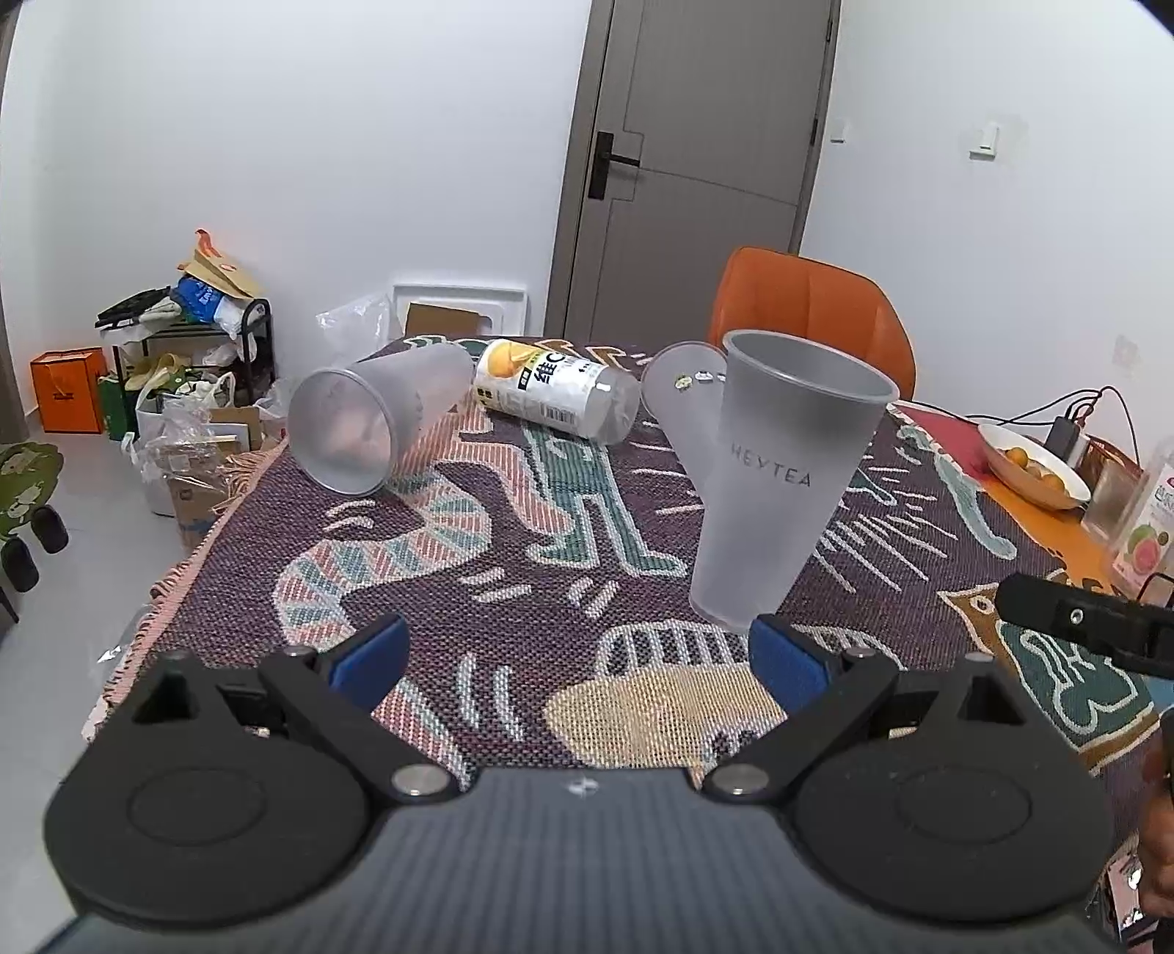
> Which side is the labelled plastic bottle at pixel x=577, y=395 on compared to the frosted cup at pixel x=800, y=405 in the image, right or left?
left
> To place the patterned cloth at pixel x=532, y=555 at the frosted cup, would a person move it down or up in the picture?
up
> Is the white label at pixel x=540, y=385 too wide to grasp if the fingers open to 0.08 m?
no
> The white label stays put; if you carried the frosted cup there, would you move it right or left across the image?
left
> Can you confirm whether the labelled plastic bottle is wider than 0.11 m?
no
